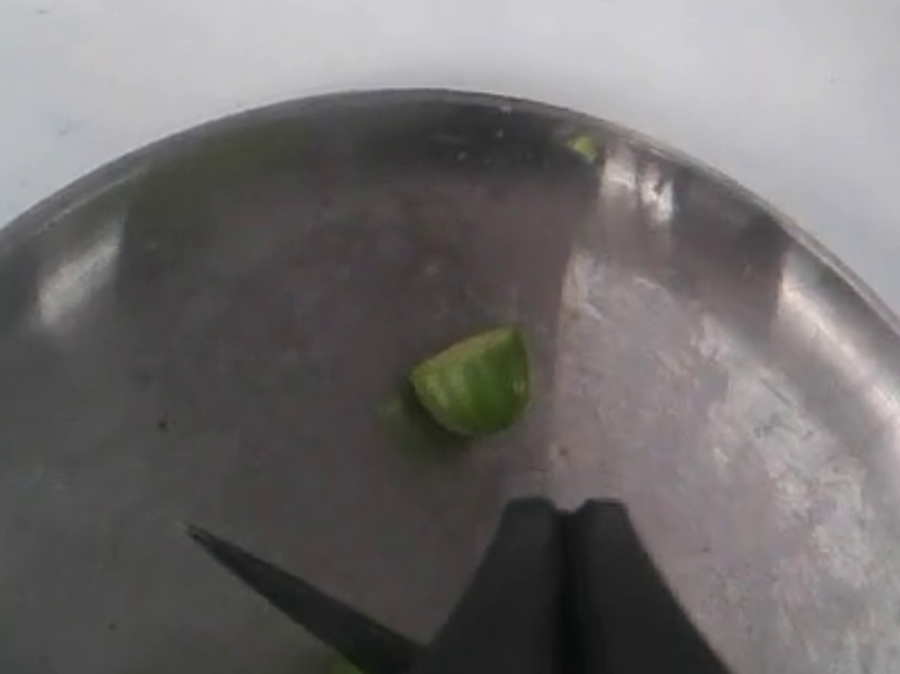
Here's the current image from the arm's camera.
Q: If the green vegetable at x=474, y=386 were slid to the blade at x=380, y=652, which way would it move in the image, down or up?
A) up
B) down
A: B
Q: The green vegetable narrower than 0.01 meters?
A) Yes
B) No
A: B
